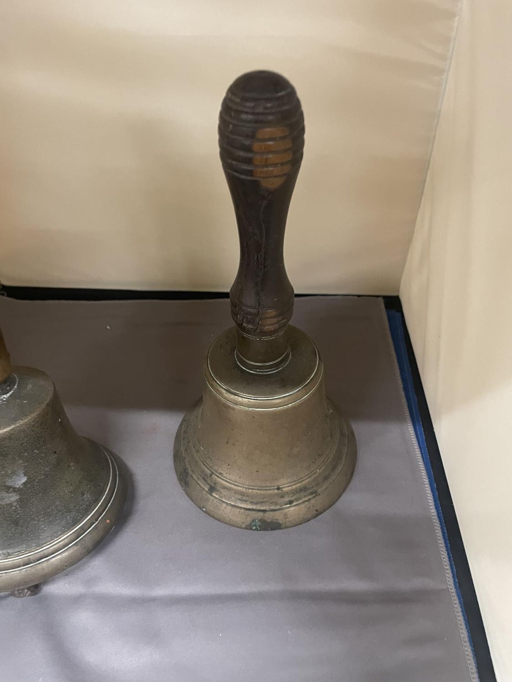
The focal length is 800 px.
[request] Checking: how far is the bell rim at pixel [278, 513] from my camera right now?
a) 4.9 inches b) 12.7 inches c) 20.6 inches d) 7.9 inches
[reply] c
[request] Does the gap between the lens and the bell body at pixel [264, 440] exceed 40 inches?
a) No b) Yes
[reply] a
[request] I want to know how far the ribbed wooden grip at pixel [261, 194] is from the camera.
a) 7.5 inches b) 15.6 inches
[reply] b
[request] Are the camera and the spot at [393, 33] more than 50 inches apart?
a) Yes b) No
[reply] b
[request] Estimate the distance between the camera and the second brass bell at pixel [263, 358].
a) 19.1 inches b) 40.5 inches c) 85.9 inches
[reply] a
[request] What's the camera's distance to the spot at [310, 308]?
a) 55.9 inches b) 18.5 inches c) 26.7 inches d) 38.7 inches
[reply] c
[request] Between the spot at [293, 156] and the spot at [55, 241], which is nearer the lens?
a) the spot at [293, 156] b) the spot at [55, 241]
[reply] a
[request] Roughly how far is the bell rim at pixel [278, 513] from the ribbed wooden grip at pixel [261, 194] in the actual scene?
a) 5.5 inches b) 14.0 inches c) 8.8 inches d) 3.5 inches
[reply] c
